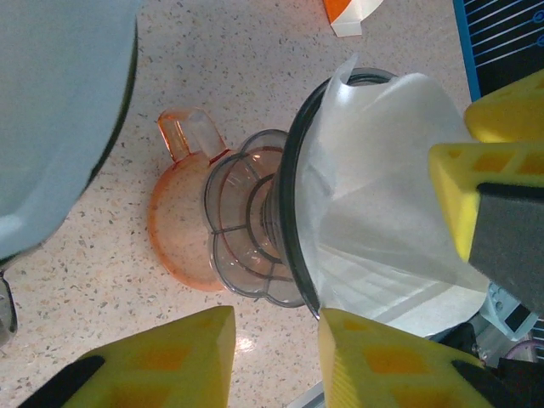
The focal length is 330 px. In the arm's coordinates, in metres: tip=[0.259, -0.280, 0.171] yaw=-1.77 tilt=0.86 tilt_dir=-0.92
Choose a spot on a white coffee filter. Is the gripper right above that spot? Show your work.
White coffee filter: pixel (382, 187)
Spot straight below the gripper: (132, 281)
Gap right in the picture ≈ 0.066 m
Gap up in the picture ≈ 0.048 m
Picture right, in the arm's axes = (cos(yaw), sin(yaw)) = (cos(-1.77), sin(-1.77)) = (-0.198, -0.980)
Picture up, in the arm's axes = (-sin(yaw), cos(yaw)) = (0.980, -0.198)
Move = gap right * picture right + gap up * picture up = 0.066 * (-0.198, -0.980) + 0.048 * (0.980, -0.198) = (0.034, -0.074) m
New position = tip + move = (0.259, -0.280) + (0.034, -0.074) = (0.293, -0.354) m
Length of the move = sqrt(0.034^2 + (-0.074)^2) = 0.081 m
Lined up (within 0.02 m)? 0.081 >= 0.02, so no
